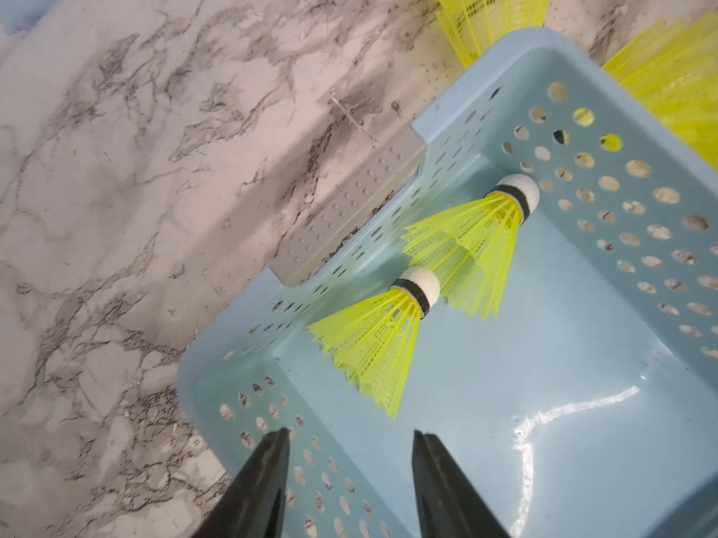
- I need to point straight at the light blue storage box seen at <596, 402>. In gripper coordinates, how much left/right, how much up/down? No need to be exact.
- 15 centimetres right, 6 centimetres down.
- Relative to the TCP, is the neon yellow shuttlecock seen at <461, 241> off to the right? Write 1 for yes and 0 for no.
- 1
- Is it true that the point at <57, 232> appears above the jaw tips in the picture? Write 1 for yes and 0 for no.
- 1.
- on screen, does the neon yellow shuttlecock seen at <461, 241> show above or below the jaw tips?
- Above.
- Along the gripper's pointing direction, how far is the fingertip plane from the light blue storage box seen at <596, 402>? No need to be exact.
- Around 7 centimetres.
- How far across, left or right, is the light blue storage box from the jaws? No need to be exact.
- 15 centimetres right.
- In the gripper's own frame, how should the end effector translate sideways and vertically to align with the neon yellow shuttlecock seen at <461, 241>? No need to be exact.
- 6 centimetres right, 3 centimetres up.
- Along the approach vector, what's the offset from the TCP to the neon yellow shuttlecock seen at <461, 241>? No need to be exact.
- Around 8 centimetres.
